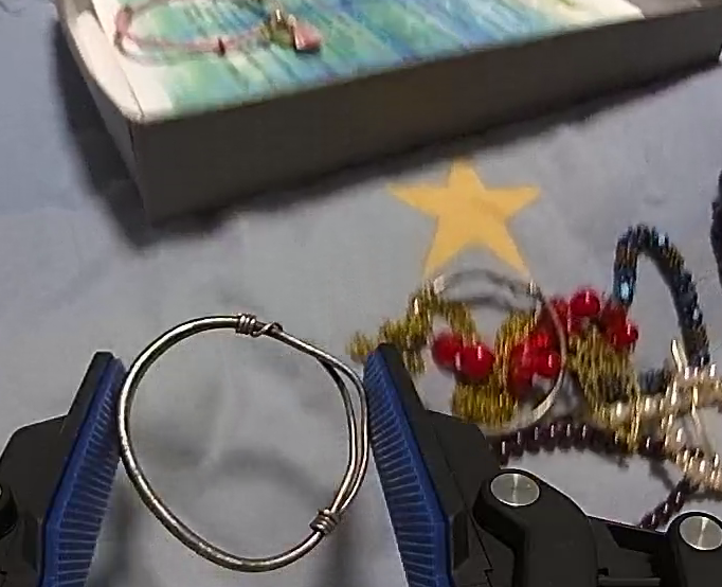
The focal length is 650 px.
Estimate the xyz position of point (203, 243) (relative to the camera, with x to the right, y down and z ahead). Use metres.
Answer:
(-0.045, -0.014, 0.183)

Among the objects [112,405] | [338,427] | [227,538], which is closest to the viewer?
[112,405]

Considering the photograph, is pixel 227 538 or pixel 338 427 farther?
pixel 338 427

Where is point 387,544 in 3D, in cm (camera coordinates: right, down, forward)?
(0.8, 6.0, 14.8)

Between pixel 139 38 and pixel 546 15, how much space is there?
20.5 cm

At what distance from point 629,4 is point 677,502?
0.906 ft

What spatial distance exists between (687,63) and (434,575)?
27.9 centimetres

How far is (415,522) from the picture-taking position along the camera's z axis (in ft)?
0.279

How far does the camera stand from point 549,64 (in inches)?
8.59

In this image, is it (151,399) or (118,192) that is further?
(118,192)

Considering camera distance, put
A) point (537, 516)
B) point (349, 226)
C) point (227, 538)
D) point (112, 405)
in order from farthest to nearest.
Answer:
1. point (349, 226)
2. point (227, 538)
3. point (112, 405)
4. point (537, 516)

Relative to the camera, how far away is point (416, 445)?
0.094m

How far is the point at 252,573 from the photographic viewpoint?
0.442ft

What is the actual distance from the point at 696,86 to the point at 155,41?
251 millimetres

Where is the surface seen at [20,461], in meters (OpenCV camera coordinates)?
(-0.046, 0.025, 0.080)

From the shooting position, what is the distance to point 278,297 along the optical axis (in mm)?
174

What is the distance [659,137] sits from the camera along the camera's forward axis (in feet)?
0.787

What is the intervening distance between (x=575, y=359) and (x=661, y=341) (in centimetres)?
4.1

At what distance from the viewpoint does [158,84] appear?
239 millimetres

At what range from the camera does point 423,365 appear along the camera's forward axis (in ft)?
0.562

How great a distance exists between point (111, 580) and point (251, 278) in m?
0.088

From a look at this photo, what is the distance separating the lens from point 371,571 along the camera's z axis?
143 mm

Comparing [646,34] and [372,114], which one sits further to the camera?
[646,34]
